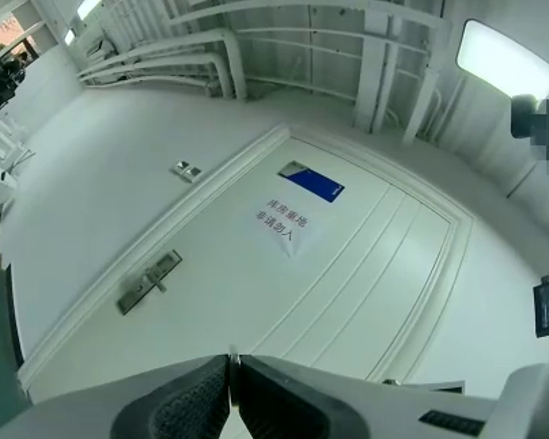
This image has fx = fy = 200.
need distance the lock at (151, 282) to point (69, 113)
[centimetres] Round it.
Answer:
around 457 cm
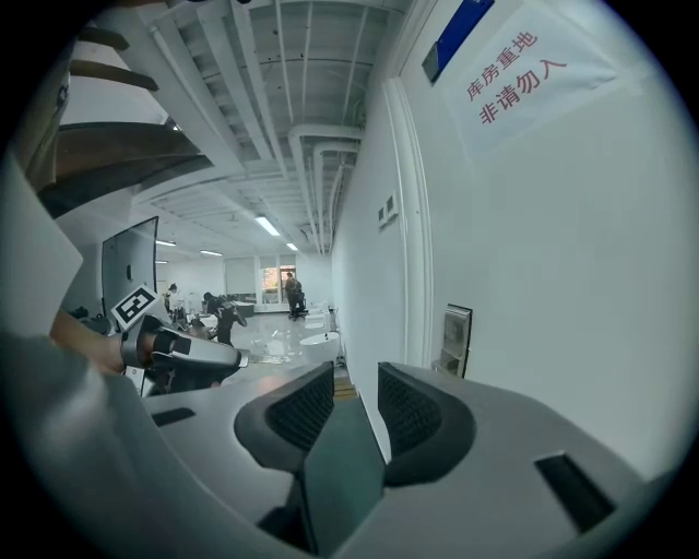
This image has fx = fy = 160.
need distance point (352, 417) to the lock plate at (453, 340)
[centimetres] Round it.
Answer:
around 149 cm
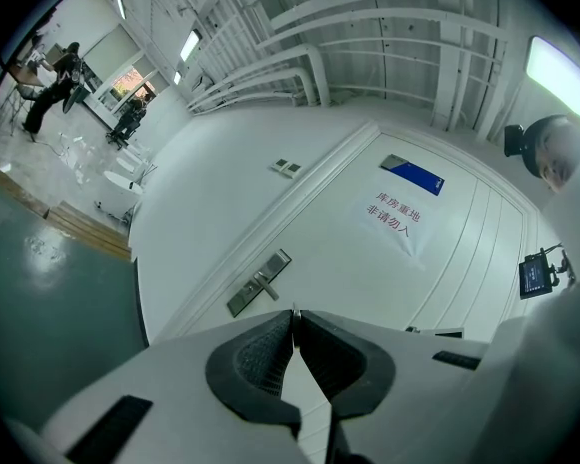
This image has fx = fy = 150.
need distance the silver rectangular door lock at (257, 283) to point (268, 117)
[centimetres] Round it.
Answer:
around 155 cm
